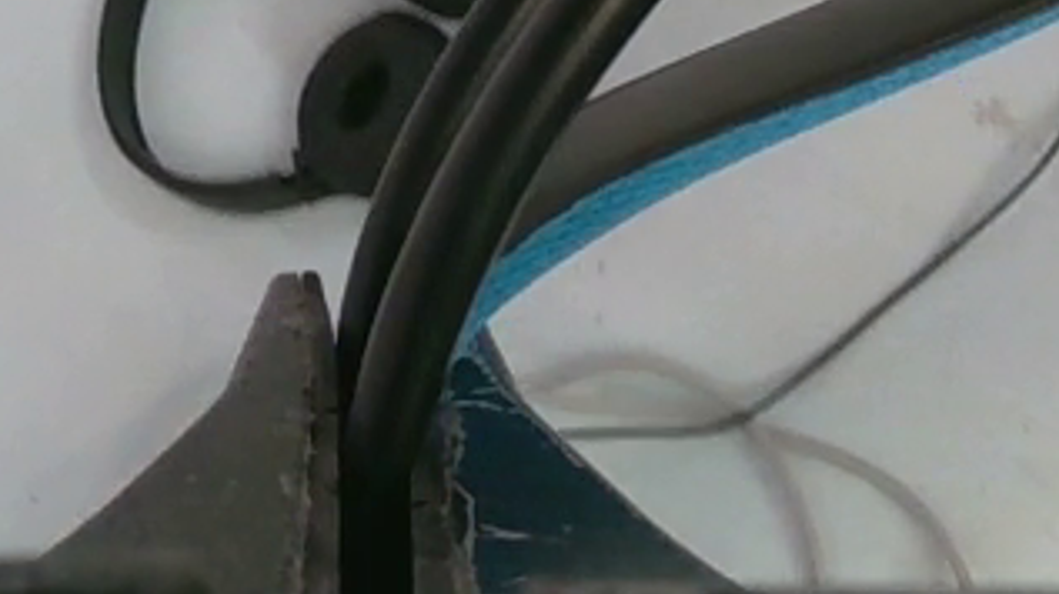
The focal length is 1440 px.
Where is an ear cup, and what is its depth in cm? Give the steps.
Location: (372, 68)
Edge pixels: (318, 178), (400, 14)
Size in pixels = √((400 − 318)² + (178 − 14)²) = 183 px
Actual size ≈ 6.5 cm
Depth = focal length × actual size / size in pixels = 1440 × 6.5 / 183 = 51.1 cm
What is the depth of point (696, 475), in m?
0.460
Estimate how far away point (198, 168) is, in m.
0.568
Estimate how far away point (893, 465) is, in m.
0.442
